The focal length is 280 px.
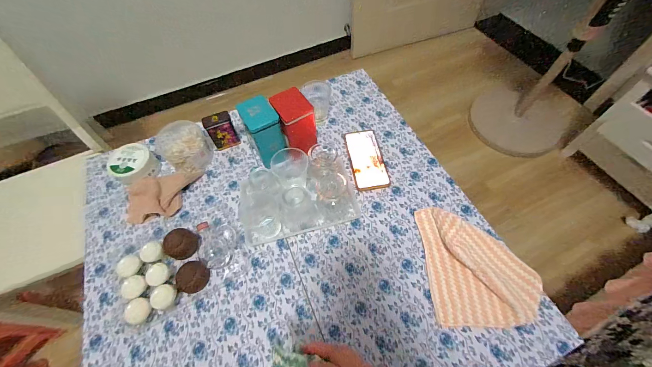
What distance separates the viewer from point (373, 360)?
460mm

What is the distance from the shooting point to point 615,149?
115.4 cm

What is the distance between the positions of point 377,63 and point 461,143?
0.748m

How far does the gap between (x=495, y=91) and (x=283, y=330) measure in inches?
63.79

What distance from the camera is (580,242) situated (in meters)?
1.152

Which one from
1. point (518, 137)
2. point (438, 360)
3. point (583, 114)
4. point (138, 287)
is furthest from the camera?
point (518, 137)

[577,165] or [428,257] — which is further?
[577,165]

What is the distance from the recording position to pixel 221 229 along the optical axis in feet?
1.909

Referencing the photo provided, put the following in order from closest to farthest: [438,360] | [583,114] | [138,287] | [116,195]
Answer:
[438,360] → [138,287] → [116,195] → [583,114]

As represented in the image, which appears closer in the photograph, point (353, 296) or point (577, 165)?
point (353, 296)

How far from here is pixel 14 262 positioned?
2.703 ft

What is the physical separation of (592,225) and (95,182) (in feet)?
5.578

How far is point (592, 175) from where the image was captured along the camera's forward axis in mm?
1301

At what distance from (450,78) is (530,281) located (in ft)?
4.233

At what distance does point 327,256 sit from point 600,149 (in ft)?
4.619

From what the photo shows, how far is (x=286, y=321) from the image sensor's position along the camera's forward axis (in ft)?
1.621

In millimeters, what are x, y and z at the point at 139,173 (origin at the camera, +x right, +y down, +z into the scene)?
(-421, -22, 625)

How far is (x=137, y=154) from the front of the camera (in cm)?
63.0

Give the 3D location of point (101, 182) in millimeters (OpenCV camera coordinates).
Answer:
(-528, -2, 652)

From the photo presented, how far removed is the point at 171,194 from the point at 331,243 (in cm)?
37.4

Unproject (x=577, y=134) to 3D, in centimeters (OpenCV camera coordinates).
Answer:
(119.1, -23.1, 131.0)

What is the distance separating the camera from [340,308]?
501 millimetres

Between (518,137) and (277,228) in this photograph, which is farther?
(518,137)
